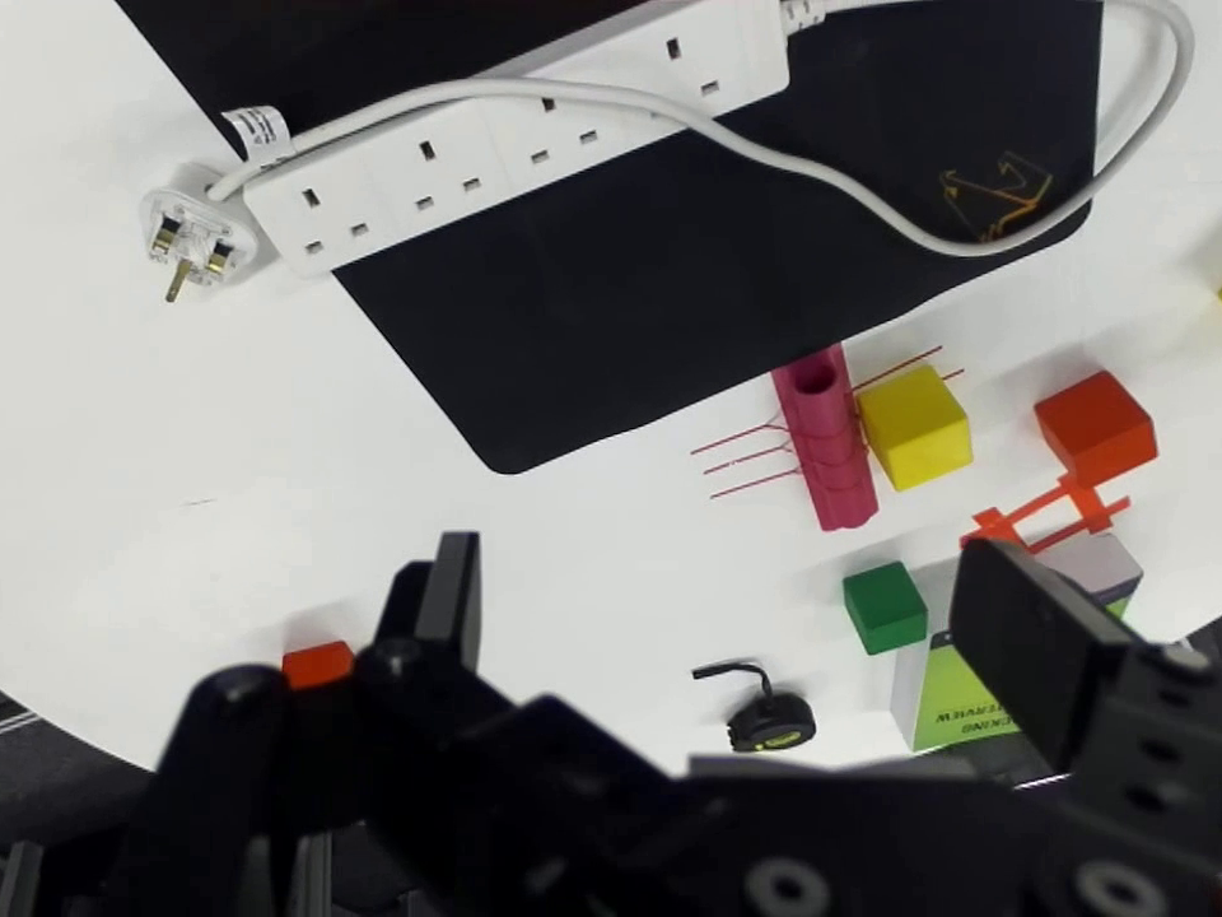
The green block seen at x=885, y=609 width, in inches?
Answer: about 2.3 in
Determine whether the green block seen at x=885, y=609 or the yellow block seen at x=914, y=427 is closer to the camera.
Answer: the yellow block
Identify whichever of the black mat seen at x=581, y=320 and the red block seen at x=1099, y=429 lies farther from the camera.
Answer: the red block
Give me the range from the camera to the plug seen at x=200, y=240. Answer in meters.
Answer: about 0.381 m
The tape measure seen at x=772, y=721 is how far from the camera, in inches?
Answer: about 33.2 in
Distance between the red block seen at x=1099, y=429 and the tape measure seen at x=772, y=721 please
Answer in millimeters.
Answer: about 415 mm
